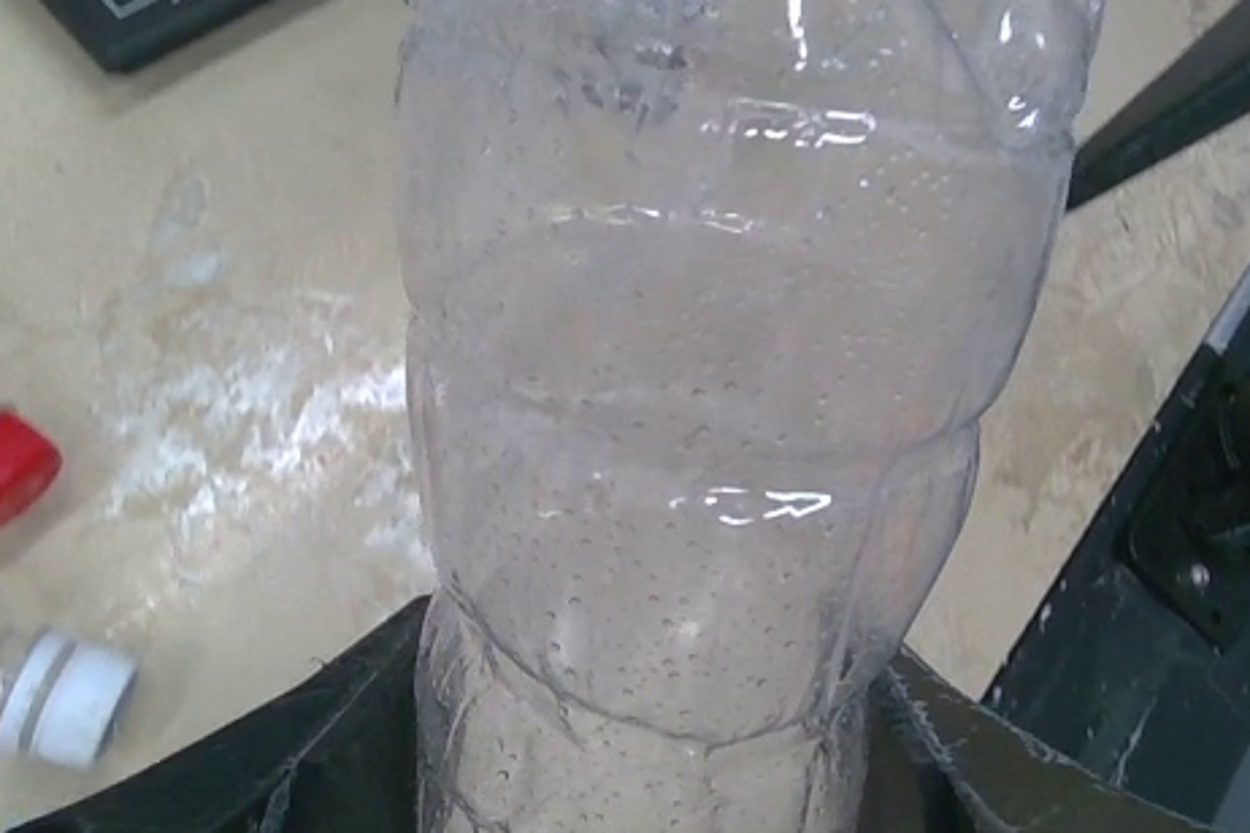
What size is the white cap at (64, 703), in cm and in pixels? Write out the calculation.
Actual size ≈ 2.9 cm
Edges: (43, 757), (88, 644)
Size in the image = √((88 - 43)² + (757 - 644)²) = 122 px
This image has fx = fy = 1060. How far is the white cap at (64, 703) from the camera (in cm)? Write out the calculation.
Depth = focal length × actual size / size in the image = 1060 × 2.9 / 122 = 25.2 cm
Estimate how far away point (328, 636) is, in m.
0.326
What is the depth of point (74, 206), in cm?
32.7
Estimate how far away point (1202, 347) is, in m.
0.510
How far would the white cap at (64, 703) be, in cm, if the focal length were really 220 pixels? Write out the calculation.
Depth = focal length × actual size / size in the image = 220 × 2.9 / 122 = 5.2 cm
